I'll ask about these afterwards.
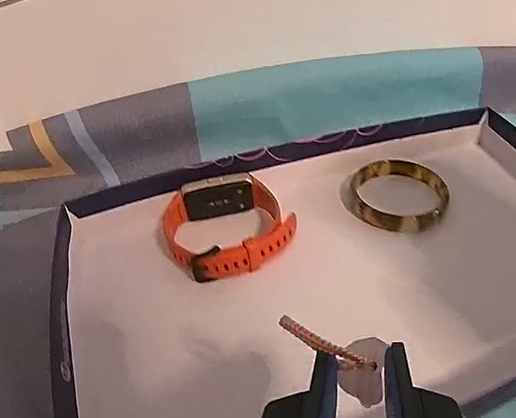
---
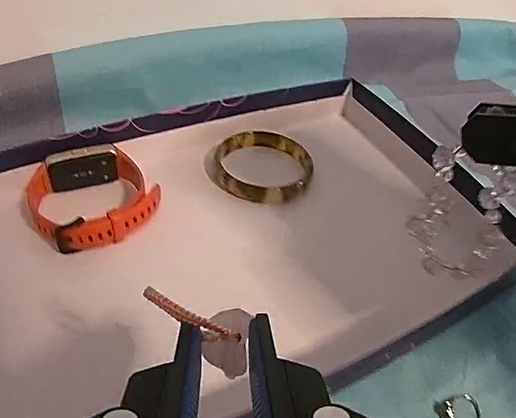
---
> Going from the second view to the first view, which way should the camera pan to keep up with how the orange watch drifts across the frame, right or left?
Right.
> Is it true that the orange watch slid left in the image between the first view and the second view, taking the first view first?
Yes.
